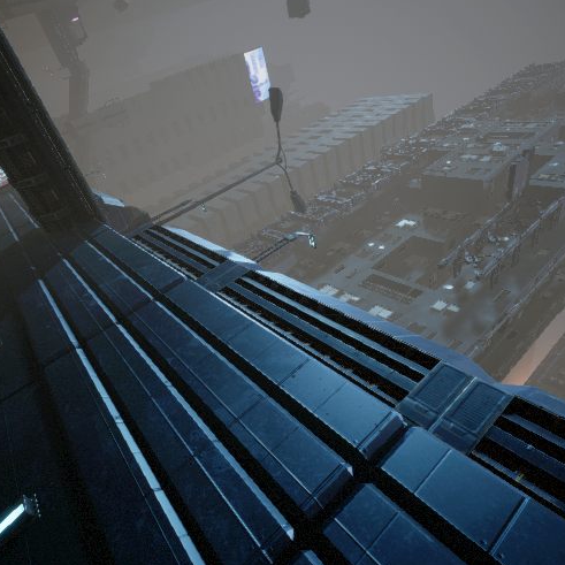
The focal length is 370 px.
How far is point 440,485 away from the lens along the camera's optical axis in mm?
3837

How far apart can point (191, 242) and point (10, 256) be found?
7447 mm

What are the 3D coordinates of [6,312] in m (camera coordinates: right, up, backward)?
(-7.84, -0.86, -9.97)

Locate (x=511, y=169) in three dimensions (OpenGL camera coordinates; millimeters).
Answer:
(16895, 8274, -28869)

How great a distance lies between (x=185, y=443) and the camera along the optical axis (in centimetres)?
491

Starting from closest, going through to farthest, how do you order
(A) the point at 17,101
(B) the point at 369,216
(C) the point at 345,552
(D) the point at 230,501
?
(C) the point at 345,552 → (D) the point at 230,501 → (A) the point at 17,101 → (B) the point at 369,216

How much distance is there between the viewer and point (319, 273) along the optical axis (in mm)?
33302

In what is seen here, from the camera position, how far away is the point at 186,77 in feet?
247

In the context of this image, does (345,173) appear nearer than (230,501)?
No

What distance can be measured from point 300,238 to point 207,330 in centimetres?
2847

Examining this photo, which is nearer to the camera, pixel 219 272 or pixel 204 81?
pixel 219 272

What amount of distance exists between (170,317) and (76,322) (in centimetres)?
254

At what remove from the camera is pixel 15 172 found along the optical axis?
494 inches

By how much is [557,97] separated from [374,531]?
65.9m

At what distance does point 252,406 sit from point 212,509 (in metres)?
1.42

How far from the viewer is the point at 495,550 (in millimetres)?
3297

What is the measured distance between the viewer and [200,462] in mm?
4626

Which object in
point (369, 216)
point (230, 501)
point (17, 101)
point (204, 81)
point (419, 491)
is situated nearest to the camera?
point (419, 491)

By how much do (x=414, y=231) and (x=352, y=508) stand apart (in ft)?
112

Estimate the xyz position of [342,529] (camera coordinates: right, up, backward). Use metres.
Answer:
(0.61, -2.53, -3.67)

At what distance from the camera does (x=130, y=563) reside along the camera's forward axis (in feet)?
12.4

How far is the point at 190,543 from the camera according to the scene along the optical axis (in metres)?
3.90

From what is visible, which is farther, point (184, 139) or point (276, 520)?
point (184, 139)
